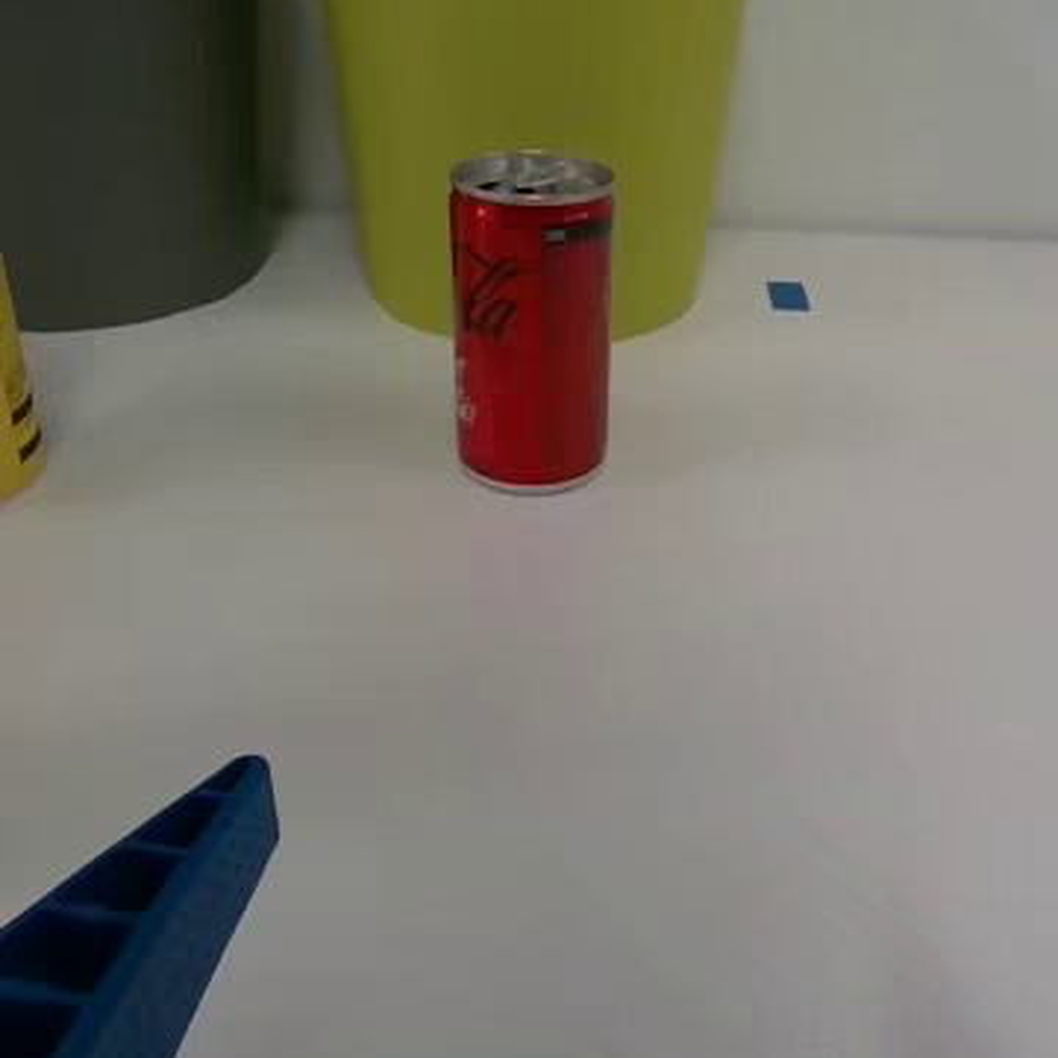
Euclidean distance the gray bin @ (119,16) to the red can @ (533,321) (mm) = 226
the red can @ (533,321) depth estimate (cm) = 36
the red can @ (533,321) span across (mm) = 50
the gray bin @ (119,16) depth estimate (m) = 0.44
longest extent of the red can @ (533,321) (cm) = 11
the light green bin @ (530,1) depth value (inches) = 17
